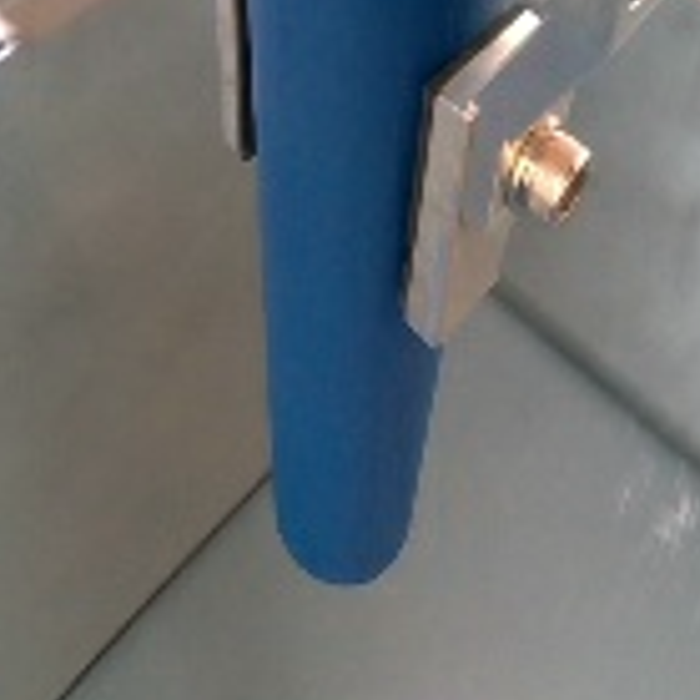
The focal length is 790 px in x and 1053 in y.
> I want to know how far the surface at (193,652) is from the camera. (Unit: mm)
390
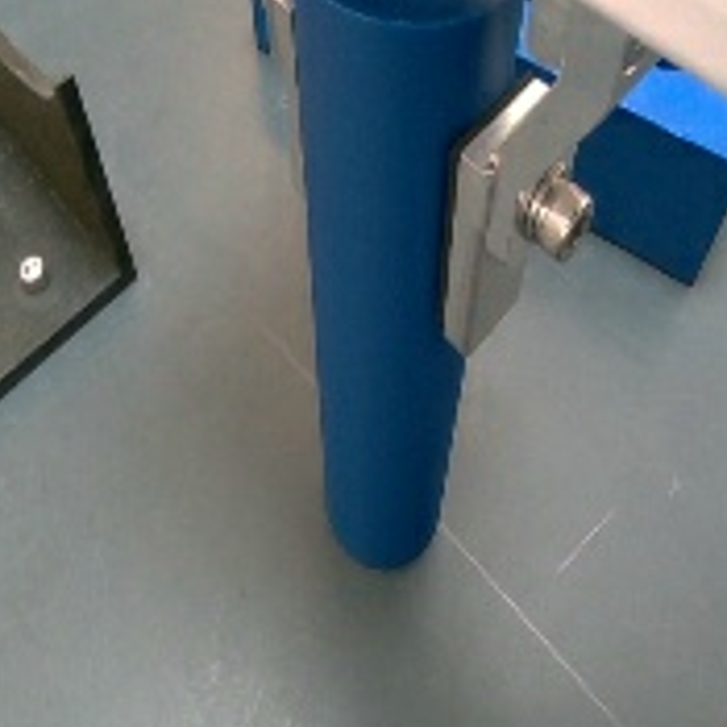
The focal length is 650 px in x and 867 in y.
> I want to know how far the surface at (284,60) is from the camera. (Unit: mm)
129
